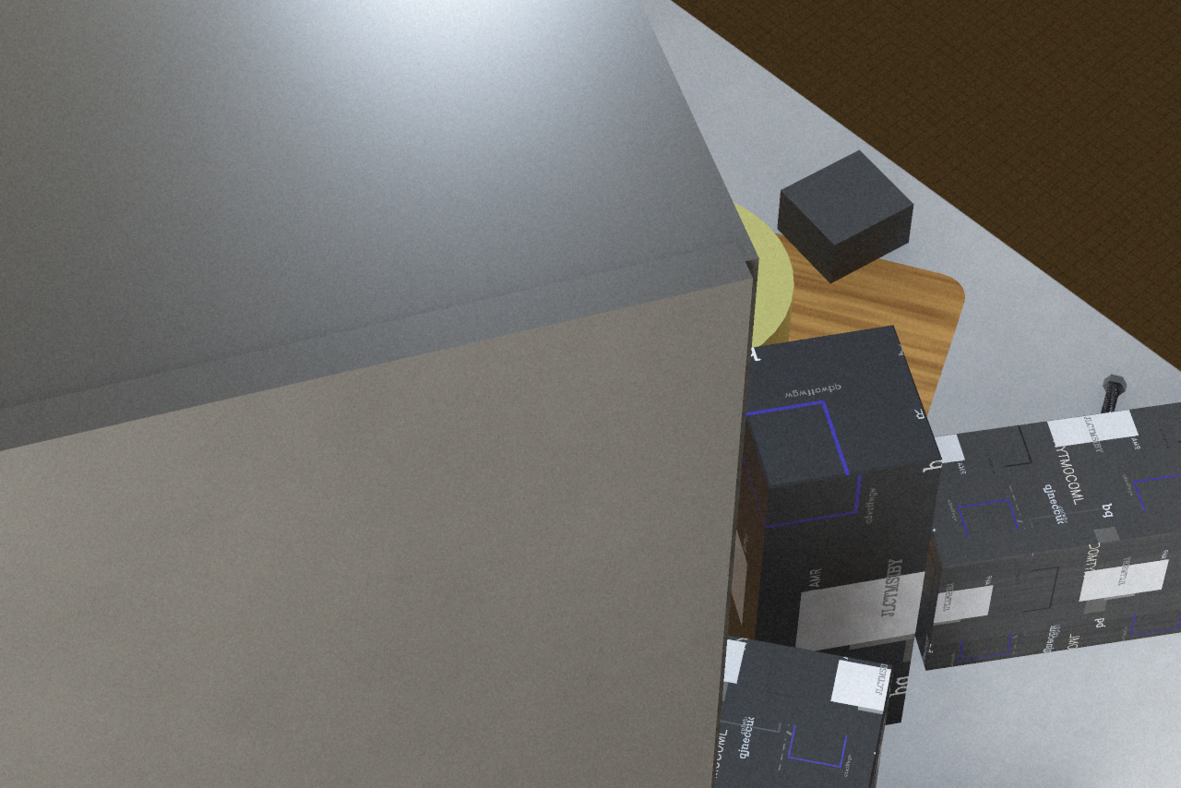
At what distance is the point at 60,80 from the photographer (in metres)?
0.794

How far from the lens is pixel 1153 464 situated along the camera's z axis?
1455 mm

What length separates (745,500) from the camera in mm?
1357

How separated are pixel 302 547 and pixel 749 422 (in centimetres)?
56.1

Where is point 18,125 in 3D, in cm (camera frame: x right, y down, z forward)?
(-13.2, -6.2, 78.5)

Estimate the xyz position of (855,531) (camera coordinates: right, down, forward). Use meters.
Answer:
(0.105, 0.055, 1.342)

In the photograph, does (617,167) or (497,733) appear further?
(497,733)

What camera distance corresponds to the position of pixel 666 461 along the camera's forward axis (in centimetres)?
80.1

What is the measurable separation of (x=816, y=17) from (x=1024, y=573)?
132.5cm

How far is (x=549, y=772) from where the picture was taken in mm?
889

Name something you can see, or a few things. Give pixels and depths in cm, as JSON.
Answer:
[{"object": "bolt", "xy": [1113, 392], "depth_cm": 157.0}]

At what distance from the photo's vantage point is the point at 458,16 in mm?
810

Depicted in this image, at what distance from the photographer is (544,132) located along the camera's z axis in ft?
2.580

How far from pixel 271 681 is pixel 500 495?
0.255 feet

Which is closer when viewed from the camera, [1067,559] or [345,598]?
[345,598]

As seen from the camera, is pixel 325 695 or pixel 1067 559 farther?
pixel 1067 559

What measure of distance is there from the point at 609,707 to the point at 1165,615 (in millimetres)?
654

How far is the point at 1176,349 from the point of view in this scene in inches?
98.05
